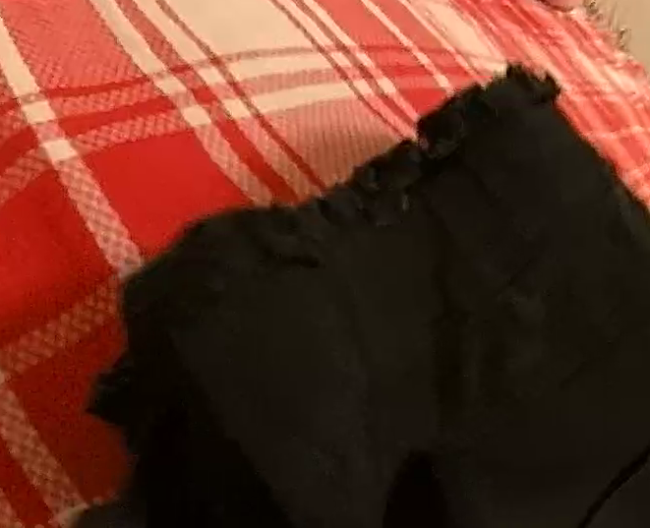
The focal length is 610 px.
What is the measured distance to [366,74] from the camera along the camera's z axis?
21.6cm

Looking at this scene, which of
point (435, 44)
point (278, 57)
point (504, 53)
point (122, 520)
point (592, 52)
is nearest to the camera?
point (122, 520)

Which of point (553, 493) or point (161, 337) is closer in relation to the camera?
point (161, 337)

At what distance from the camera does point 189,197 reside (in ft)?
0.474

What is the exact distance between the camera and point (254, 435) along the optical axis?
0.085 meters

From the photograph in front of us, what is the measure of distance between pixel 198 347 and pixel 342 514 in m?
0.034

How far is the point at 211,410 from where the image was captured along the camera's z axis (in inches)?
3.32

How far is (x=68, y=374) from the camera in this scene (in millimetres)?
114

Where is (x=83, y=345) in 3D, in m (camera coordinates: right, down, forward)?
(-0.050, 0.016, 0.117)

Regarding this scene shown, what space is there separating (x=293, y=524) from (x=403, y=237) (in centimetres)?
6.3

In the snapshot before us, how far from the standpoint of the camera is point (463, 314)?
0.121 m

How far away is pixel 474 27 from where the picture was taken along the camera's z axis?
35.2cm

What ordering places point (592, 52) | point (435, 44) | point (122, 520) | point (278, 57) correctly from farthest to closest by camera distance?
point (592, 52), point (435, 44), point (278, 57), point (122, 520)

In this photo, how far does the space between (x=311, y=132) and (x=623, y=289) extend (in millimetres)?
100

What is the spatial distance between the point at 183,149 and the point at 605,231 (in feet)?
0.356

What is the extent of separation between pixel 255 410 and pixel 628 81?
3.020 feet

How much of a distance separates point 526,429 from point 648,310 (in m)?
0.046

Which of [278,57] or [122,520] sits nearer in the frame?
[122,520]

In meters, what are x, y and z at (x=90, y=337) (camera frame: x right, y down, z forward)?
(-0.049, 0.015, 0.118)

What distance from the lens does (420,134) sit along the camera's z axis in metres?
0.135

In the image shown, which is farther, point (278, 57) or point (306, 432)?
point (278, 57)

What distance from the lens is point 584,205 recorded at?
136mm

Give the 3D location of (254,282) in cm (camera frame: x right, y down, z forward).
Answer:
(-1.1, 0.3, 9.3)
